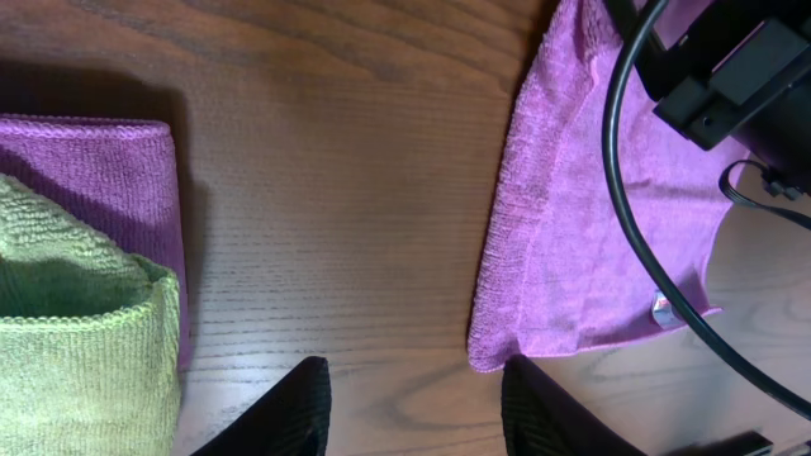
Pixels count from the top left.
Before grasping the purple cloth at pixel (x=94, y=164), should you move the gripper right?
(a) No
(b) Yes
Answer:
a
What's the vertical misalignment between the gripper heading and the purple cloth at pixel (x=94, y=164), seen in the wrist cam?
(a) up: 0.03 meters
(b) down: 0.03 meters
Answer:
a
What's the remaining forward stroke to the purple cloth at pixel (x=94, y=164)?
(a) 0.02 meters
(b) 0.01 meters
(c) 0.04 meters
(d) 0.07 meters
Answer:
d
